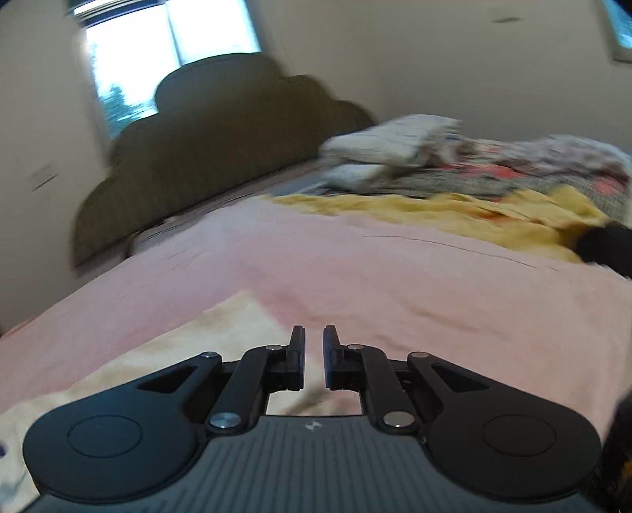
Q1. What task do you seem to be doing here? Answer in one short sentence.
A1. I seem to be making the bed or tidying the bedding, though the photo alone doesn't make it certain.

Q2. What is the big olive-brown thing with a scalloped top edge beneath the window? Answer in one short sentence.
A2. It is the headboard of a bed.

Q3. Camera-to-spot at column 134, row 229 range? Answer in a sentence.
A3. It's 1.30 meters away.

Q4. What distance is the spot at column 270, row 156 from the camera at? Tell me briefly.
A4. About 1.61 meters from the camera.

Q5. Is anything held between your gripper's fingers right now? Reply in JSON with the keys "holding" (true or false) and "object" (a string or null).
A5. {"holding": false, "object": null}

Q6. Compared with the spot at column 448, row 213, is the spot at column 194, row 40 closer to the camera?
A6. no

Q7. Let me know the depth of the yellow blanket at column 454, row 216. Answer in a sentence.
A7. The camera is 0.46 meters from the yellow blanket at column 454, row 216.

